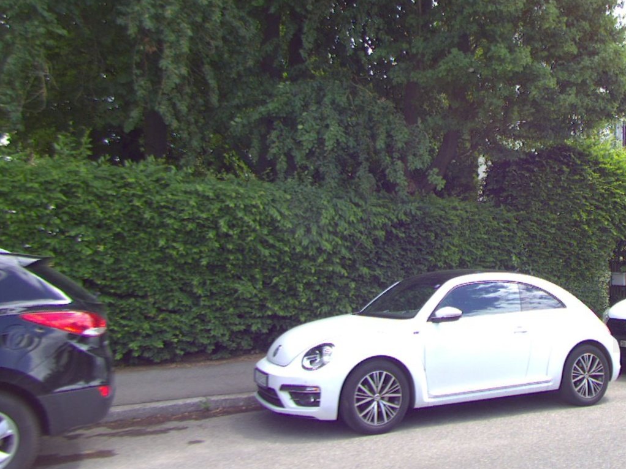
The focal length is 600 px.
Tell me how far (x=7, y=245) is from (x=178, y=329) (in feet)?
7.24

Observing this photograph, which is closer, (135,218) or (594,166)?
(135,218)

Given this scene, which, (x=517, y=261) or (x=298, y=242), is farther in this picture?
(x=517, y=261)

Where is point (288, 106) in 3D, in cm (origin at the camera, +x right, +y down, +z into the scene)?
(-35, -198, 994)

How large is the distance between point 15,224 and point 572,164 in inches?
368

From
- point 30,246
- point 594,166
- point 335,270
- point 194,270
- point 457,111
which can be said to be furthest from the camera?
point 594,166

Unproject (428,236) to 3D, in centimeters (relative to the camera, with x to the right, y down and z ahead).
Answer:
(192, 3, 992)

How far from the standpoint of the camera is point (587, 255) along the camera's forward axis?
1168 cm

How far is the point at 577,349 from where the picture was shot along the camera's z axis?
6.27 meters

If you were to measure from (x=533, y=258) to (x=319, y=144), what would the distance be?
4643mm

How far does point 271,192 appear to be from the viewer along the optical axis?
29.6 feet

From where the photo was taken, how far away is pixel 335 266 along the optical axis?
30.4 feet

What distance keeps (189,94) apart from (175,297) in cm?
302

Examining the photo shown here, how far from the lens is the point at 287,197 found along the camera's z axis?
913 centimetres

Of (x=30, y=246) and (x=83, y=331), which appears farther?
(x=30, y=246)

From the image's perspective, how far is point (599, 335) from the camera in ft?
20.7

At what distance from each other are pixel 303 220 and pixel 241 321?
1.66 meters

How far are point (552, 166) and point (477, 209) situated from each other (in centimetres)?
211

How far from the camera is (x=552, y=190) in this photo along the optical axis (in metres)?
11.1

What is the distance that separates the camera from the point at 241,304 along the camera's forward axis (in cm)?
887

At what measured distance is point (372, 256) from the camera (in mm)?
9638

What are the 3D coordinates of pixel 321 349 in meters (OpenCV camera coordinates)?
(0.09, 1.07, 5.89)

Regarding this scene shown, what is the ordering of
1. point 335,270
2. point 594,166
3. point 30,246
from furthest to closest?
point 594,166 > point 335,270 > point 30,246
